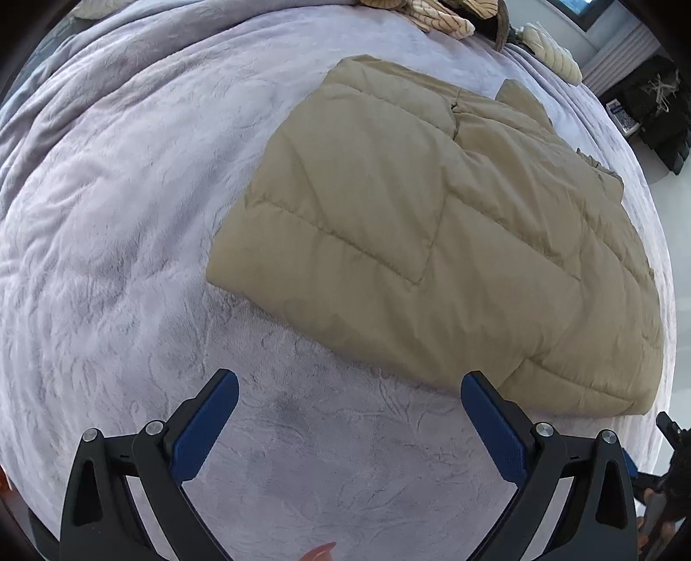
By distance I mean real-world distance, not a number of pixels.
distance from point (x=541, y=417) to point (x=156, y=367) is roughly 27 cm
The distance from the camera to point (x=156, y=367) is 13 cm.
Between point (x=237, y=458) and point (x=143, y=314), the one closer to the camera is point (x=237, y=458).
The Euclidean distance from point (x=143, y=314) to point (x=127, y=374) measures 4 cm.
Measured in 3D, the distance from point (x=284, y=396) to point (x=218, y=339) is 5 cm.
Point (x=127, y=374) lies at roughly 13 cm from the camera.
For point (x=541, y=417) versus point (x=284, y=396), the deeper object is point (x=541, y=417).
